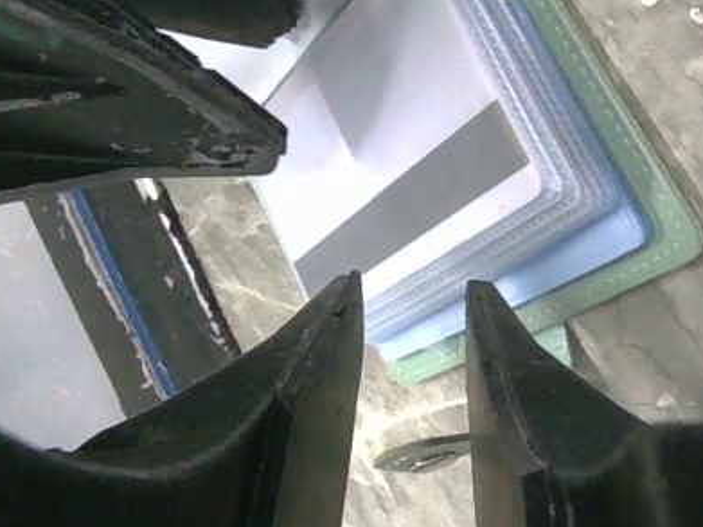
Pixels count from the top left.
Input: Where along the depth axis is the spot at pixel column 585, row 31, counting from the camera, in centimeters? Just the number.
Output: 14
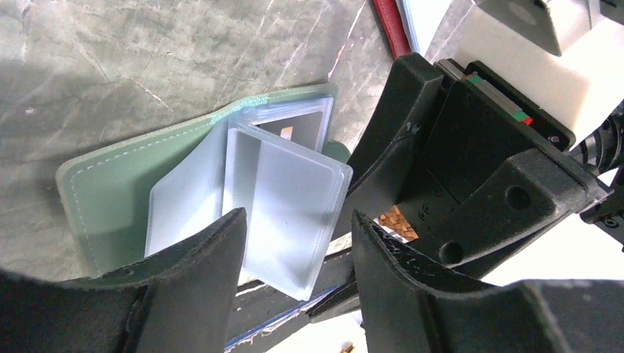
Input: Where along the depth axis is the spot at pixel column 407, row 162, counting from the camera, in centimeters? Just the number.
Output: 16
